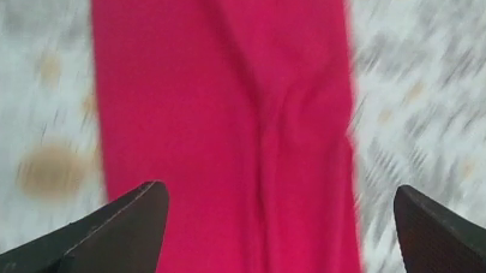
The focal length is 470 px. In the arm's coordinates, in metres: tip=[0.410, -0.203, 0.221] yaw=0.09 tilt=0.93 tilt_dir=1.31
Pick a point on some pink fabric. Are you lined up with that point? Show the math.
Pink fabric: at (220, 25)
Going straight down, the gripper lands at: (161, 157)
Error right in the picture ≈ 0.041 m
Error up in the picture ≈ 0.094 m
Picture right, in the arm's axes = (cos(yaw), sin(yaw)) = (cos(0.09), sin(0.09)) = (0.996, 0.090)
Picture up, in the arm's axes = (-sin(yaw), cos(yaw)) = (-0.090, 0.996)
Move = error right × picture right + error up × picture up = 0.041 × (0.996, 0.090) + 0.094 × (-0.090, 0.996) = (0.032, 0.097) m
New position = tip + move = (0.410, -0.203) + (0.032, 0.097) = (0.442, -0.106) m
Length of the move = √(0.032² + 0.097²) = 0.102 m
Lined up (within 0.02 m)? 0.102 ≥ 0.02, so no
